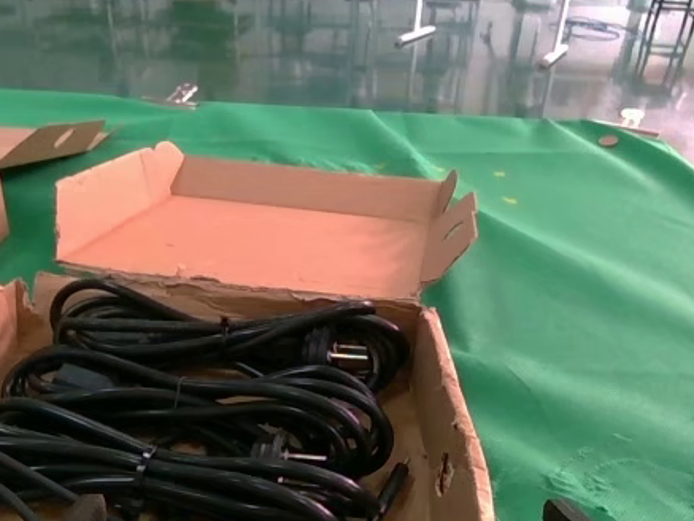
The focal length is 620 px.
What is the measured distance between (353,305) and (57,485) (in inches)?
6.30

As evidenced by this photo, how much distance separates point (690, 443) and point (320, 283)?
22.3 centimetres

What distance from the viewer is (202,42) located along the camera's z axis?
11.705 ft

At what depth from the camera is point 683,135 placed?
2.623 m

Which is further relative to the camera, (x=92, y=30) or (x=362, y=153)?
(x=92, y=30)

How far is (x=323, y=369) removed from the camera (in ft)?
1.012

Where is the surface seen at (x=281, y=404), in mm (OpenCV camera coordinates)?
(-31, 67, 290)

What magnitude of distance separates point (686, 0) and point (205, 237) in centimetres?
459.7

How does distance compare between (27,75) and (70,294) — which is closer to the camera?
(70,294)

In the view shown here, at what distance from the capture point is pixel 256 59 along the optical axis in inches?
131.70

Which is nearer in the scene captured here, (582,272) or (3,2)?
(582,272)

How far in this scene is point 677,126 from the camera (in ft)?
8.859

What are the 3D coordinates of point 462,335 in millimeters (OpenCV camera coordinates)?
(72, 47, 396)

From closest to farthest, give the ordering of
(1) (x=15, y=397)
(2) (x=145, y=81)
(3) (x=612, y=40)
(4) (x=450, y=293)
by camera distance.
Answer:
(1) (x=15, y=397) < (4) (x=450, y=293) < (2) (x=145, y=81) < (3) (x=612, y=40)

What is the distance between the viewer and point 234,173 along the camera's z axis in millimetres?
540

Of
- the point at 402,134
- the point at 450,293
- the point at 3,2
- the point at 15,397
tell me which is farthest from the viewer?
the point at 3,2

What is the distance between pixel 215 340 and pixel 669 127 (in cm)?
281.3

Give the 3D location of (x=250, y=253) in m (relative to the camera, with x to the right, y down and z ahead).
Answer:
(-0.069, -0.005, 0.438)

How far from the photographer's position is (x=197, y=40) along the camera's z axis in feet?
11.793

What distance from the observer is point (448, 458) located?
0.282 meters

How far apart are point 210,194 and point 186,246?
0.103 meters

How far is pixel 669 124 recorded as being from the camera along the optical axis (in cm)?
271.5

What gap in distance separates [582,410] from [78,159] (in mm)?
486
